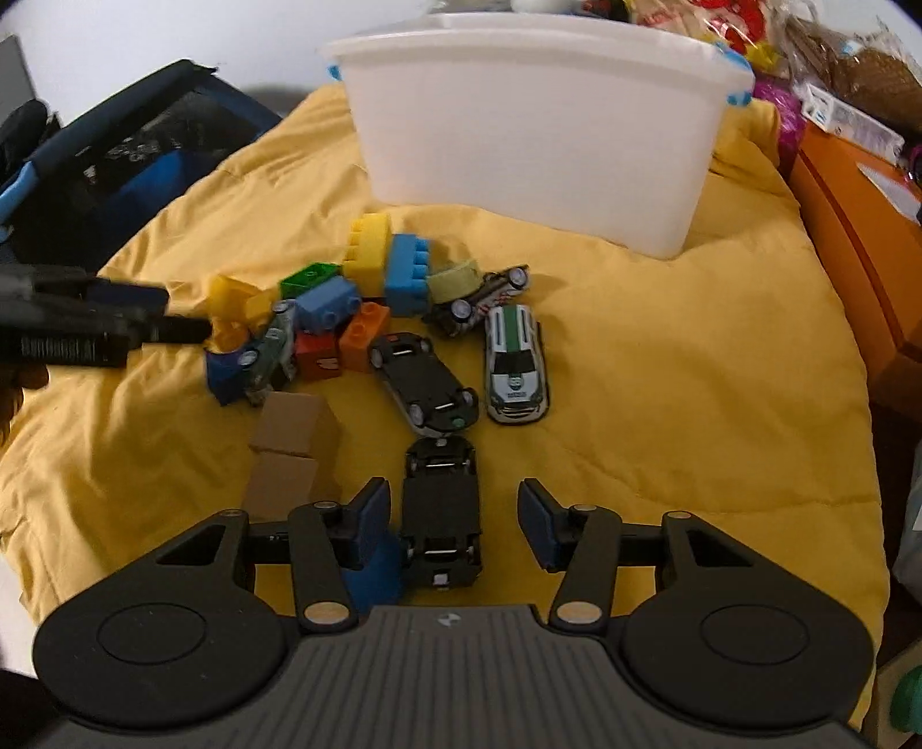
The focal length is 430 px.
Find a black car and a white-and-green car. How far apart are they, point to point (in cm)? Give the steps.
Black car: pixel (423, 379), depth ~ 19.5 cm
White-and-green car: pixel (515, 358), depth ~ 19.1 cm
Gap across the image ~ 4.2 cm
Depth gap = 19.5 - 19.1 = 0.4 cm
Total distance = sqrt(gap across the image**2 + depth gap**2) = sqrt(4.2**2 + 0.4**2) = 4.2 cm
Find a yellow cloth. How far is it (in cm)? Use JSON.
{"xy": [662, 375], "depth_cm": 19.6}
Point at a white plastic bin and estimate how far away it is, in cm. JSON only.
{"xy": [535, 133], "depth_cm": 22.1}
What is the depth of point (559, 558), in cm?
9.2
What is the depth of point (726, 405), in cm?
18.0
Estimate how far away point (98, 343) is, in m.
0.130
